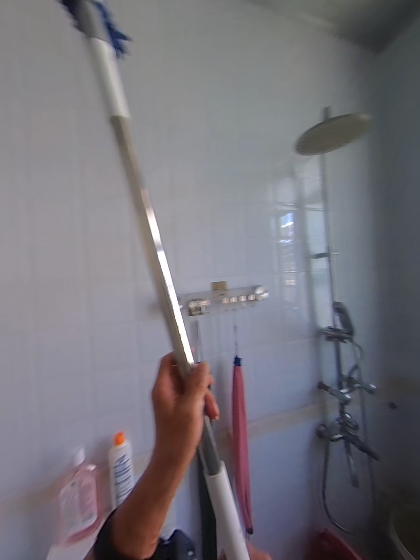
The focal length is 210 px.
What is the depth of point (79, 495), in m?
0.612
